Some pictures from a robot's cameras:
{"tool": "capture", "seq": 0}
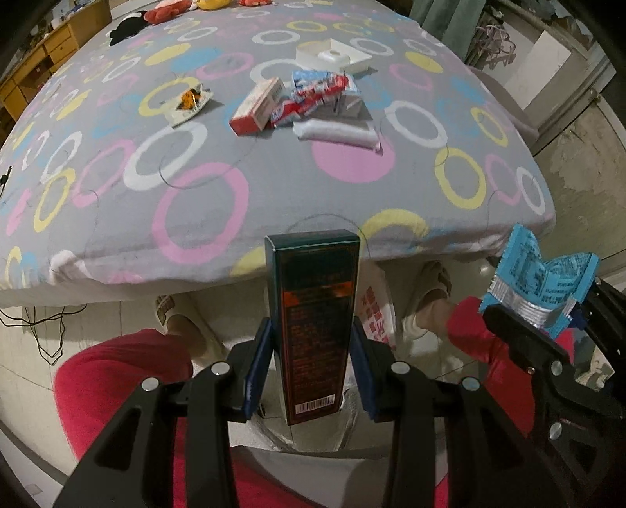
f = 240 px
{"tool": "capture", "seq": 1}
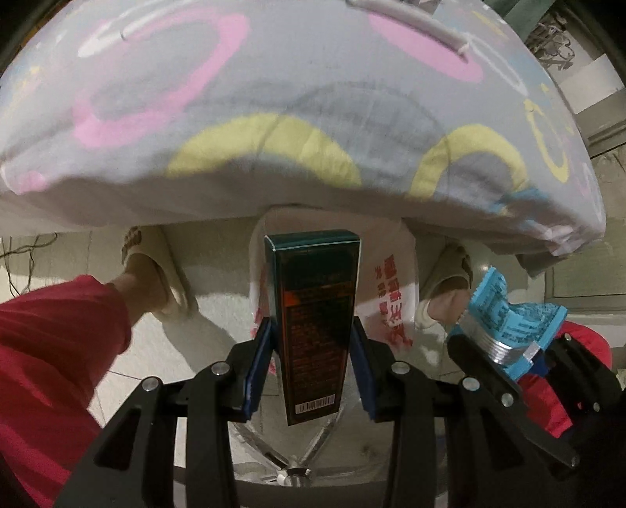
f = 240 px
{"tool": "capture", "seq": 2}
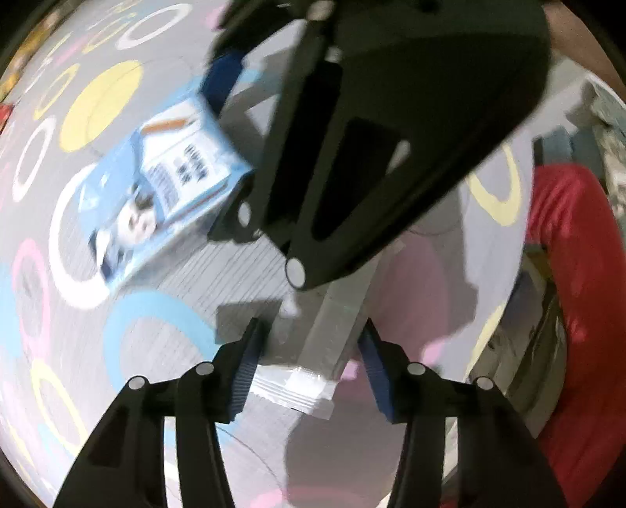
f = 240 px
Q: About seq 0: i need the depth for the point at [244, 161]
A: 23.0 centimeters
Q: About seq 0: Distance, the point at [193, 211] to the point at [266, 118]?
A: 13.1 centimeters
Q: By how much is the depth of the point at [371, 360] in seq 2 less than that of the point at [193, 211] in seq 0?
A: 11.9 centimeters
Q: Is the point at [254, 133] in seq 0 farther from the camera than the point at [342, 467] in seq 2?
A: yes
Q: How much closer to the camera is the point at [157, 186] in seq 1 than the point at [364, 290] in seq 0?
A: 42.5 centimeters
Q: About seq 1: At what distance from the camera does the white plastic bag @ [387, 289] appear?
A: 38.8 centimeters
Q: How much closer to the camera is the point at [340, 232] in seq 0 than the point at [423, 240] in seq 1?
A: 47.0 centimeters
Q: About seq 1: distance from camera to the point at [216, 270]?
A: 48.7 centimeters
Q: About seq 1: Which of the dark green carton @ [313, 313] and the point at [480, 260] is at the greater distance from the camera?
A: the point at [480, 260]
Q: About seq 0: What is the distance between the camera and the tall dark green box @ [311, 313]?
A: 9.6 centimeters
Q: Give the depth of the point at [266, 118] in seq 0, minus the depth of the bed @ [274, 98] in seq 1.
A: 15.1 centimeters
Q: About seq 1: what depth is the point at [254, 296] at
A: 28.7 centimeters
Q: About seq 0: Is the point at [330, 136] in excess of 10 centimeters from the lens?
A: yes
